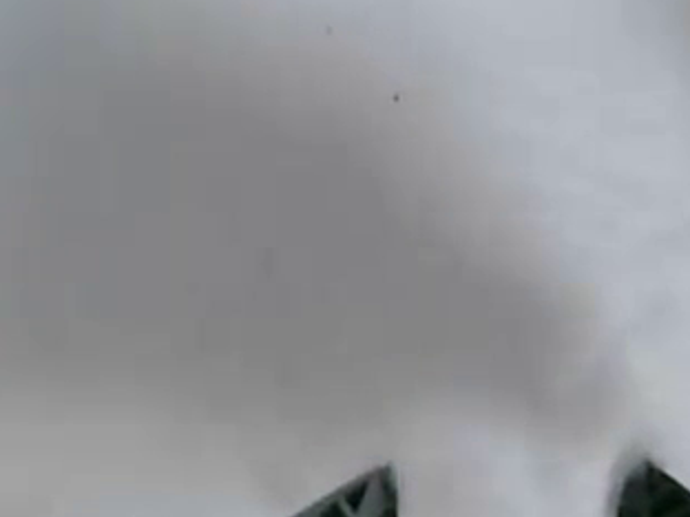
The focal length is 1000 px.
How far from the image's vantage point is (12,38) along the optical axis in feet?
0.49

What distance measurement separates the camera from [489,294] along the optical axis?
146 mm

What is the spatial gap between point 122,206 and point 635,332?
0.08 m

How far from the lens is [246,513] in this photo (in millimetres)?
152

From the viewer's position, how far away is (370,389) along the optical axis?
0.15m

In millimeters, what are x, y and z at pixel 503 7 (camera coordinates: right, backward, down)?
(22, -143, -35)

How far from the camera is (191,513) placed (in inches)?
6.02

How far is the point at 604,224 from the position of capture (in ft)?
0.47

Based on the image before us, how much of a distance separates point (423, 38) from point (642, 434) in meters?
0.07

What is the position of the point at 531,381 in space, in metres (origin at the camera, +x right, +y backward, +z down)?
(0.027, -0.146, 0.018)

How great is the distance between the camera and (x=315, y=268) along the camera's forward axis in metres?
0.15

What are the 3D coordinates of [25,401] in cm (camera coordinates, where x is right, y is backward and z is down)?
(-4.7, -15.4, 2.1)

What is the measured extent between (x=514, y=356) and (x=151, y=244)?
0.06 meters

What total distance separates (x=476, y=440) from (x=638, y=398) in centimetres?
2.5

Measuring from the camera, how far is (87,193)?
15.1cm

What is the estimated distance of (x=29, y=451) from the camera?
0.15 metres

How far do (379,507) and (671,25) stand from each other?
3.07 inches

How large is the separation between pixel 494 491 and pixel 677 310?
0.125ft
